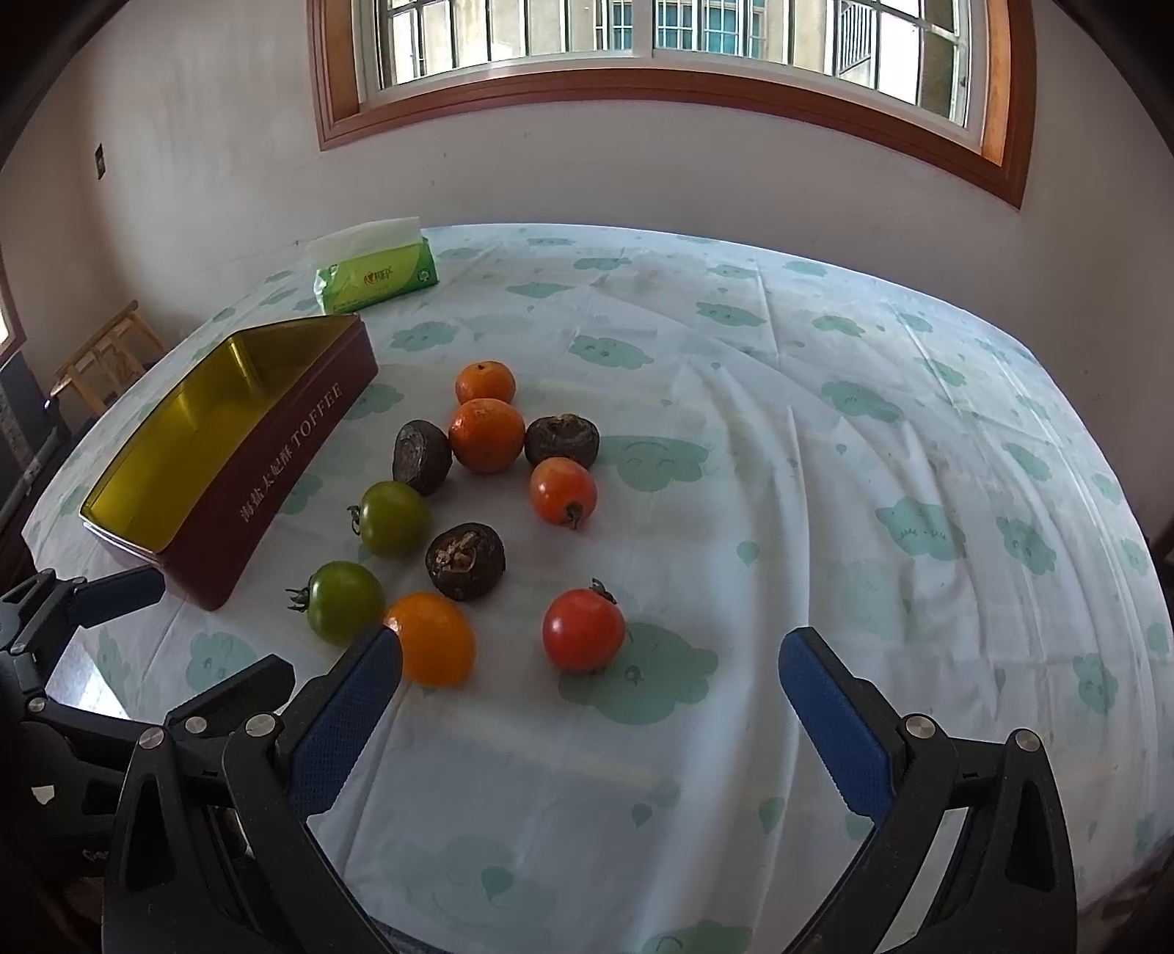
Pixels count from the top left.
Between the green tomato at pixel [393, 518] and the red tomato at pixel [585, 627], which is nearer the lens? the red tomato
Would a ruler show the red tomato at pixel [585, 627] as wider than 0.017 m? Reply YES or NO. YES
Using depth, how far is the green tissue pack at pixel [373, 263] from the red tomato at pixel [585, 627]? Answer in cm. 44.1 cm
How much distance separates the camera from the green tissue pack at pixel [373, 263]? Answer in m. 0.394 m
